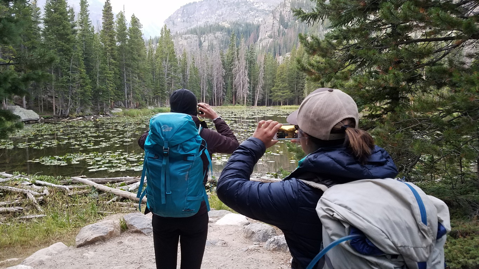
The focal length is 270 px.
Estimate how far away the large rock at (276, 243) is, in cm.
343.8
